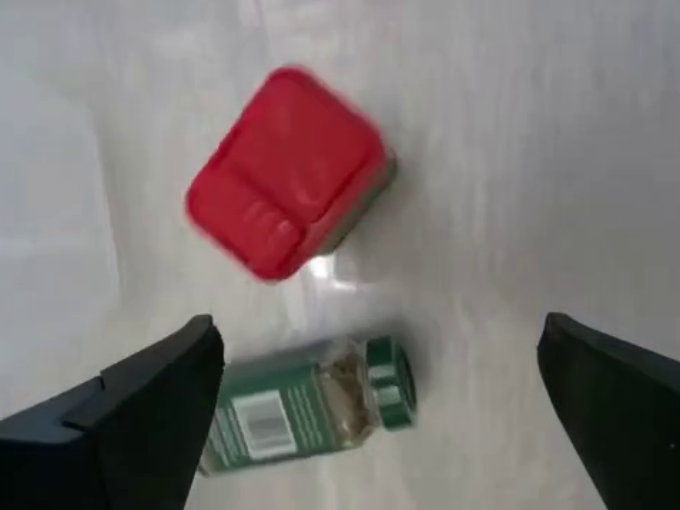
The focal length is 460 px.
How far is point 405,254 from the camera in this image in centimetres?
22.4

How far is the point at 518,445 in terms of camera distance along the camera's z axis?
0.226 m

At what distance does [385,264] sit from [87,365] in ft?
0.601

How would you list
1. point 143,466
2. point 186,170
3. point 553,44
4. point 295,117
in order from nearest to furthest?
point 143,466, point 295,117, point 553,44, point 186,170

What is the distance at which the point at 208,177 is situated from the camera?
0.521 ft

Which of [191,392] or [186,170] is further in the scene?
[186,170]

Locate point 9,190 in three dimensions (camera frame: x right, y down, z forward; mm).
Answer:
(-187, -37, 258)

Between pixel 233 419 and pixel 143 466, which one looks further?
pixel 233 419

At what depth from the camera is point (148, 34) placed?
0.232 metres

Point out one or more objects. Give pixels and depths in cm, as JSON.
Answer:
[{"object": "green-lidded jar", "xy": [304, 412], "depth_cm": 19.7}, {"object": "red tin", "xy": [287, 173], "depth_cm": 15.3}]

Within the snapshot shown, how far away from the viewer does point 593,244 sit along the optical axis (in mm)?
208

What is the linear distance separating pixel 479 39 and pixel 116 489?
21.3 centimetres

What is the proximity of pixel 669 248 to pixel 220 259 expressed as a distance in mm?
212

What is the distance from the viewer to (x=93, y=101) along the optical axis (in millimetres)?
243

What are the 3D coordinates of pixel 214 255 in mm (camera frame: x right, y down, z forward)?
(-66, 0, 242)

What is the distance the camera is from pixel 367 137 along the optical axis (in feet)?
0.483

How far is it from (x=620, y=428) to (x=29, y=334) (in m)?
0.301

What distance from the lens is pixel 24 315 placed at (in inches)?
10.54
